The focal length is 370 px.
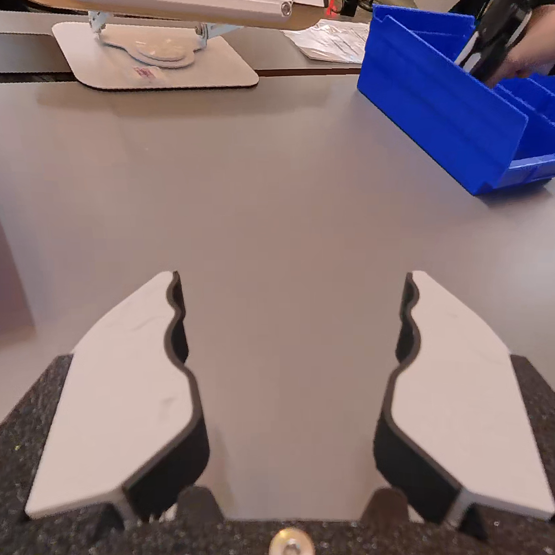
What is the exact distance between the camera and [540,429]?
6.5cm

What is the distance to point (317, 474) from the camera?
8.23 inches

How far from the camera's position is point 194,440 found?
0.07m

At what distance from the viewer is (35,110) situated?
1.261ft

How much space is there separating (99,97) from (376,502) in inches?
18.81

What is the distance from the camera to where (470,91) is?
41.4 cm

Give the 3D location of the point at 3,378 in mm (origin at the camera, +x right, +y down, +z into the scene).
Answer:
(-155, 59, 215)

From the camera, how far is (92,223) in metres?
0.30

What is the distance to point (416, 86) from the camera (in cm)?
48.1

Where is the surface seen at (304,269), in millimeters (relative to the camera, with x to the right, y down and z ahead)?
(24, -4, 315)

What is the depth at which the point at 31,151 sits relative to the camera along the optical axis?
34.5 cm

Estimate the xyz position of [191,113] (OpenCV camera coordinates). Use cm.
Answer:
(-9.6, -18.5, 44.2)

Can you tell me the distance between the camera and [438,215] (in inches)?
16.04
